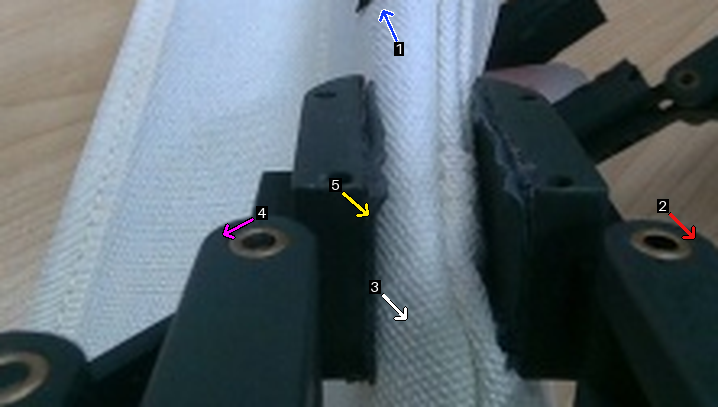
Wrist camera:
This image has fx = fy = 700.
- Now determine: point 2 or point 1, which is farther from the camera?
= point 1
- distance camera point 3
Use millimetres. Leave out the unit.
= 95
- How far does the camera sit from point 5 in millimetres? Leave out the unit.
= 85
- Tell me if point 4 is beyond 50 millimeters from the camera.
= yes
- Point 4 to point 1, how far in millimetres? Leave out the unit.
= 72
